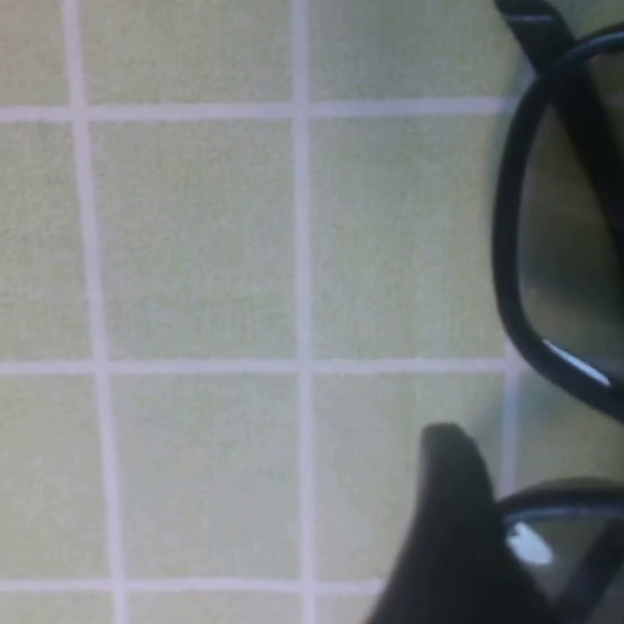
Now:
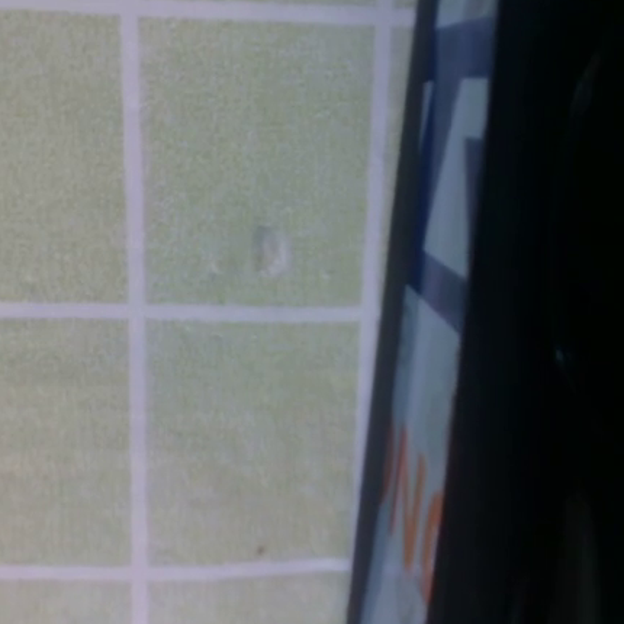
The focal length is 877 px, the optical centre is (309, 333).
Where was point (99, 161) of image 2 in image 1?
out of view
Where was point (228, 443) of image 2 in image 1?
out of view
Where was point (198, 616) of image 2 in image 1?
out of view
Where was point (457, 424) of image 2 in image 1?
moved
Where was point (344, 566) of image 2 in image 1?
out of view
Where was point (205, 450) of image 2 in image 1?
out of view
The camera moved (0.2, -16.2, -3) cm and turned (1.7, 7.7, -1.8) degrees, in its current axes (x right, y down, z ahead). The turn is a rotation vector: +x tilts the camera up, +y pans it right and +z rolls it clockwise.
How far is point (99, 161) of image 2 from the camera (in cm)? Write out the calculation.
In image 1: out of view, so can't triangulate
Depth by eye ≈ 13.4 cm
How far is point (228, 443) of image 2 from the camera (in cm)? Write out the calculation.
In image 1: out of view, so can't triangulate
Depth by eye ≈ 14.7 cm
